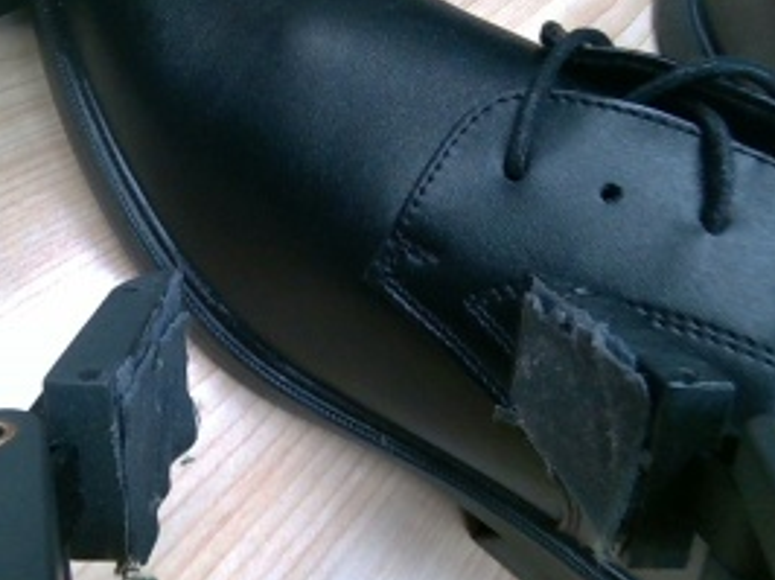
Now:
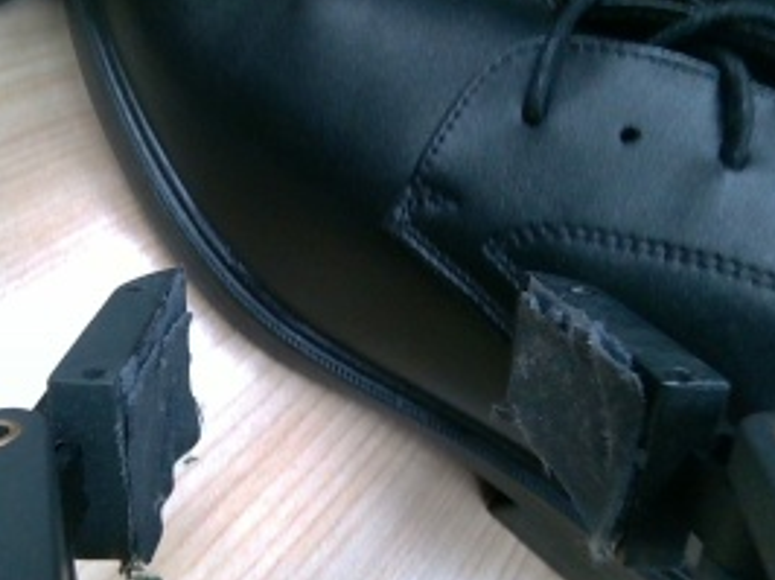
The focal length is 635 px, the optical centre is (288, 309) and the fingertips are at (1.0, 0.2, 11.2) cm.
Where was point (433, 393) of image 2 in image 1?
[416, 433]
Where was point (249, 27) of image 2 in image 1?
[225, 67]
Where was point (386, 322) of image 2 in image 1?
[368, 367]
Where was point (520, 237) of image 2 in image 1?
[501, 293]
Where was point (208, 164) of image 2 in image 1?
[187, 207]
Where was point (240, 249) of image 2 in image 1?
[221, 290]
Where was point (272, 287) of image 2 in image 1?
[255, 328]
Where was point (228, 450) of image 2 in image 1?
[213, 489]
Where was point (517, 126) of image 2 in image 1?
[498, 181]
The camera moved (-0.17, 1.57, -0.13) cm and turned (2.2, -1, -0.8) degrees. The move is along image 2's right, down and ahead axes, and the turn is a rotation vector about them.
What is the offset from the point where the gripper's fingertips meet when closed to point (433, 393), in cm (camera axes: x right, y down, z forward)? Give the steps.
In image 1: (416, 433)
Lens distortion: small
With the camera's turn undone = (416, 433) rotated by (-2.2, 1, 0.8) degrees = (427, 461)
Disparity in y = 461 − 393 = 68 px
Pixels from centre = 461 − 309 = 152 px
Depth = (focal length × move down − pixels from centre × move ahead) ÷ disparity = (635 × 1.57 − 152 × (-0.13)) ÷ 68 = (996.95 − (-19.76)) ÷ 68 = 1016.71 ÷ 68 = 15.0 cm
Right of the camera = (x − centre x) × depth ÷ focal length = (433 − 288) × 15.0 ÷ 635 = 3.4 cm
Down from the camera = (y − centre y) × depth ÷ focal length = (393 − 309) × 15.0 ÷ 635 = 2.0 cm
Offset = (right, down, depth) − fingertips = (3.4, 2.0, 15.0) − (1.0, 0.2, 11.2) = (2.4, 1.8, 3.8) cm
Between the fingers? no
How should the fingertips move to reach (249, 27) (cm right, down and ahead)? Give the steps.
In image 1: (225, 67)
Lens distortion: small
With the camera's turn undone = (225, 67) rotated by (-2.2, 1, 0.8) degrees = (240, 94)
Disparity in y = 94 − 27 = 67 px
Pixels from centre = 94 − 309 = -215 px
Depth = (focal length × move down − pixels from centre × move ahead) ÷ disparity = (635 × 1.57 − (-215) × (-0.13)) ÷ 67 = (996.95 − 27.95) ÷ 67 = 969 ÷ 67 = 14.5 cm
Right of the camera = (x − centre x) × depth ÷ focal length = (249 − 288) × 14.5 ÷ 635 = -0.9 cm
Down from the camera = (y − centre y) × depth ÷ focal length = (27 − 309) × 14.5 ÷ 635 = -6.4 cm
Offset = (right, down, depth) − fingertips = (-0.9, -6.4, 14.5) − (1.0, 0.2, 11.2) = (-1.9, -6.6, 3.3) cm
Between the fingers? no
